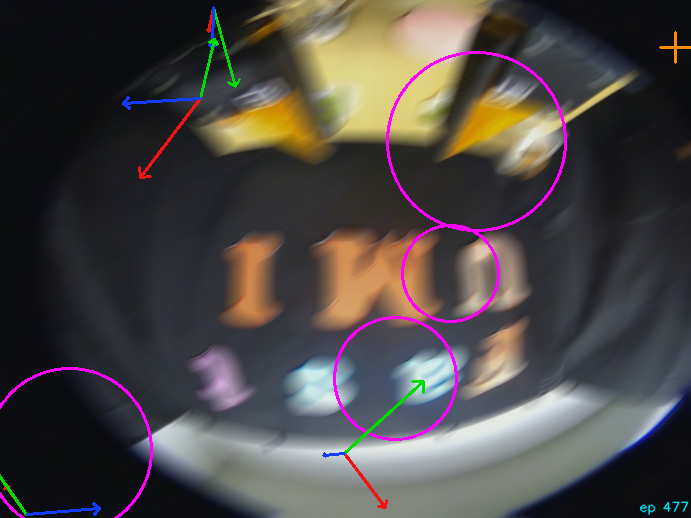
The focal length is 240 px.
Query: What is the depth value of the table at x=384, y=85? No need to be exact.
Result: Roughly 16 in from the viewpoint.
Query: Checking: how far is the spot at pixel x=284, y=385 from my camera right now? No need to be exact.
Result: Maybe 26 in.
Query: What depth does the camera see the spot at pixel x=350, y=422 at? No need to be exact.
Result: The camera is 26 in from the spot at pixel x=350, y=422.
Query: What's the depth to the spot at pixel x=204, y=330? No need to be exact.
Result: About 27 in from the camera.
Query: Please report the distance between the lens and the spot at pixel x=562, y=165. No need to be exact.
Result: About 24 in from the camera.
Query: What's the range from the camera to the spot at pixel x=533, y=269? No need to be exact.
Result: I'd estimate 29 in.
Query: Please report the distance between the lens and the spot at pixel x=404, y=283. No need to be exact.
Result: 27 in from the camera.
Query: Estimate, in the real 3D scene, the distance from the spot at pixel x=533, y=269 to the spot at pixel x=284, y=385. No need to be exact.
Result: The distance is about 42 in.
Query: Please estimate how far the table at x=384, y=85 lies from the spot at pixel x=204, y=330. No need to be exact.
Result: About 39 in.
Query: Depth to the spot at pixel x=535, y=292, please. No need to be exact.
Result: Estimated at 28 in.
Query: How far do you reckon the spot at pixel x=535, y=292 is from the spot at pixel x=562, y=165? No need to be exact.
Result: Somewhere around 27 in.
